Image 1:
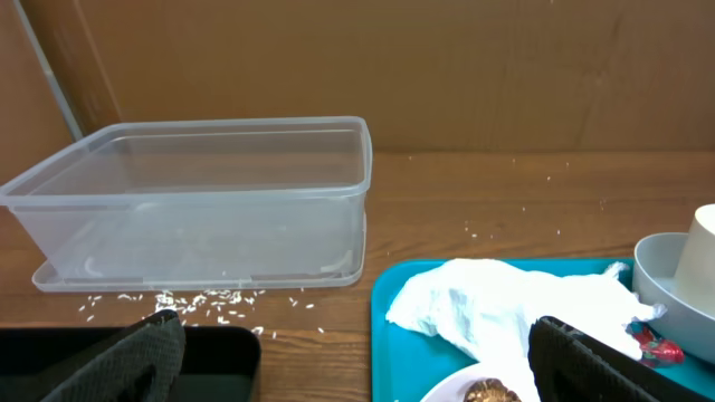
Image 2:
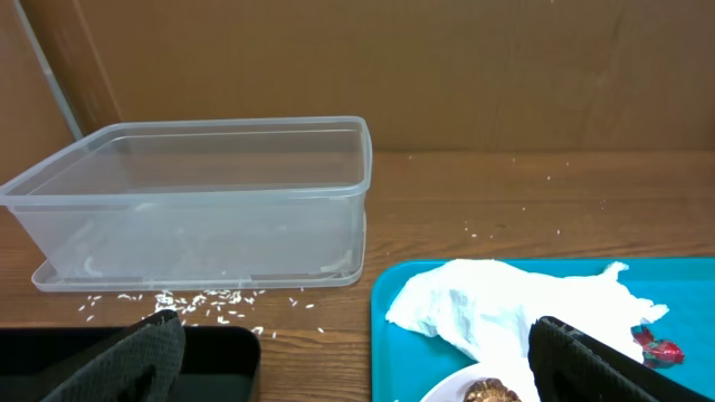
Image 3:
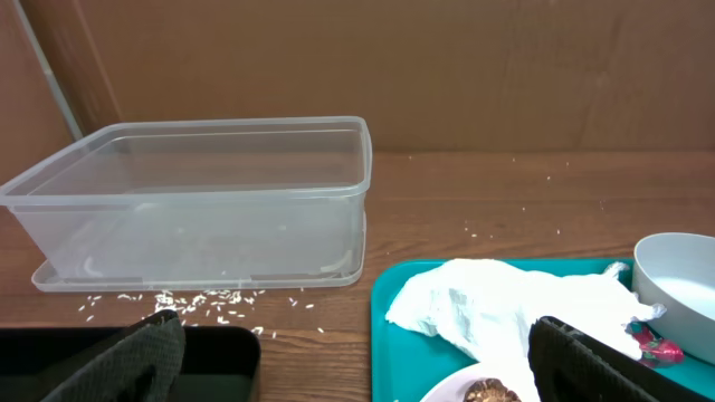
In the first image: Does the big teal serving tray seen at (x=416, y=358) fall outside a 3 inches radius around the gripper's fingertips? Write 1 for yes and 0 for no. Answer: 1
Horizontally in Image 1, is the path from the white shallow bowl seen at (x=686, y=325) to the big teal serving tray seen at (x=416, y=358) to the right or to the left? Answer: left
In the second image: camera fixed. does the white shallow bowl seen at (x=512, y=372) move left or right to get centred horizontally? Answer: left
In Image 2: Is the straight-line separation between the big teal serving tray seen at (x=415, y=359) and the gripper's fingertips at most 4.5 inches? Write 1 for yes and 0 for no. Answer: 0
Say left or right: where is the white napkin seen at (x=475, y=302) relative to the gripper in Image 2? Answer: right
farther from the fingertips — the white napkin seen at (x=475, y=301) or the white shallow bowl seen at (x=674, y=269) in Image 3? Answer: white shallow bowl
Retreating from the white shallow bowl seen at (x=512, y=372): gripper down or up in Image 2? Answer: up
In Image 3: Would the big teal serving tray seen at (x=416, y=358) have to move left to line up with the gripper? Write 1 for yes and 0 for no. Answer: 1
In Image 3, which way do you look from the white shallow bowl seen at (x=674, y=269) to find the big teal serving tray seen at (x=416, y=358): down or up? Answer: down
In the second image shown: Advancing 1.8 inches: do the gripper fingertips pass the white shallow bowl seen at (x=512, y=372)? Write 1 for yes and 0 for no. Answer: 0
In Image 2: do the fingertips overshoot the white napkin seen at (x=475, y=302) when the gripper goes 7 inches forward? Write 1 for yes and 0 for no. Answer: 1
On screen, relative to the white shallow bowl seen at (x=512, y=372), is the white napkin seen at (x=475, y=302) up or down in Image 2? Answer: up
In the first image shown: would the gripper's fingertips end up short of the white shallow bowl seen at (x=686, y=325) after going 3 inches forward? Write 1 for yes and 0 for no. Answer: 1
